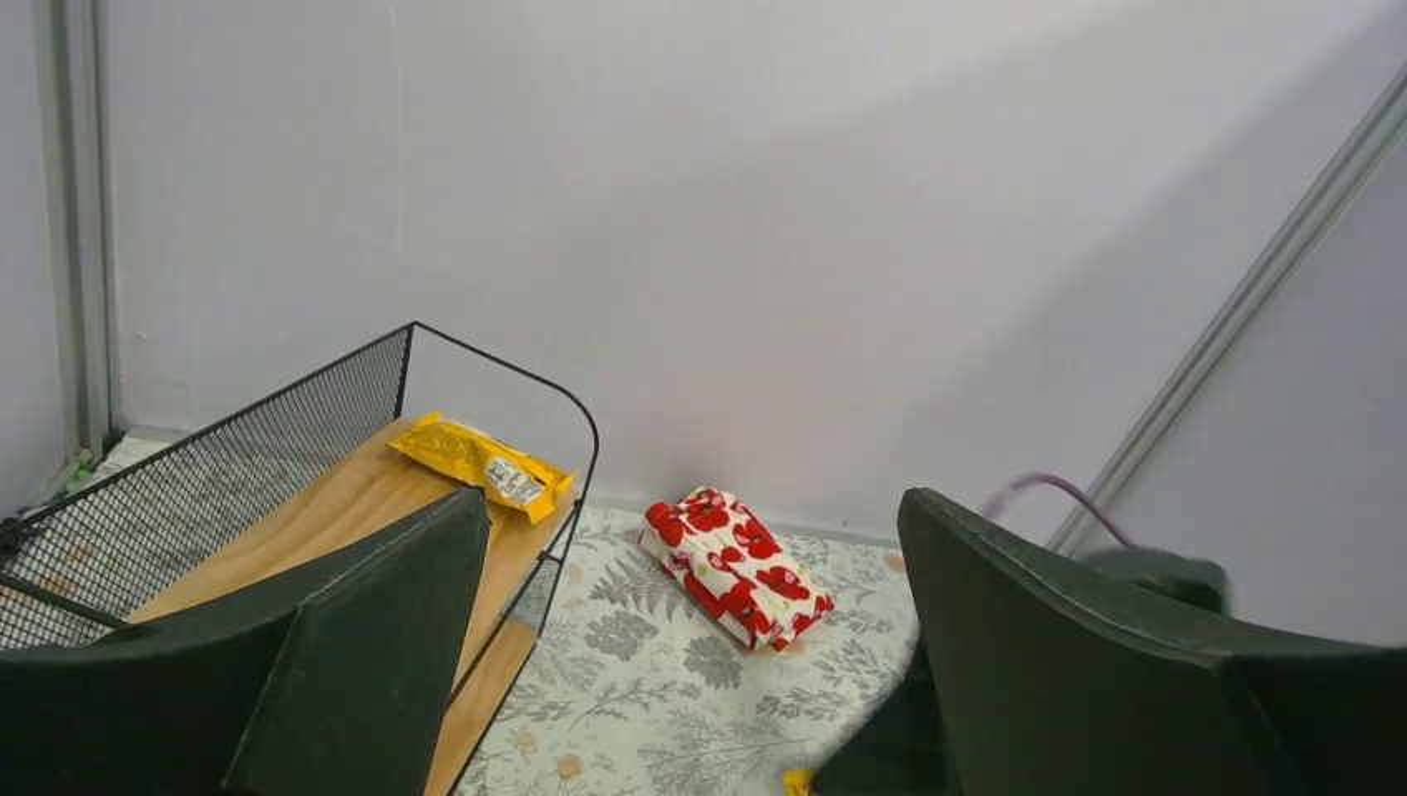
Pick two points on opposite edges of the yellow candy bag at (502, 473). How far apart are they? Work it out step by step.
Actual size ≈ 11.3 cm
Endpoints: (412, 428), (556, 500)
Apparent size = √((556 - 412)² + (500 - 428)²) = 161 px
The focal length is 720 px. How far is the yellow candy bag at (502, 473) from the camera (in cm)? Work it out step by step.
Distance from the camera = focal length · actual size / apparent size = 720 · 11.3 / 161 = 50.5 cm
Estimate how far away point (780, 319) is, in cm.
76.9
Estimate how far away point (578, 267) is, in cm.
69.1
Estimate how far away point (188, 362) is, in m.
0.66
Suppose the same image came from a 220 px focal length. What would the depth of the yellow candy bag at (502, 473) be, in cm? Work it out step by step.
Distance from the camera = focal length · actual size / apparent size = 220 · 11.3 / 161 = 15.4 cm
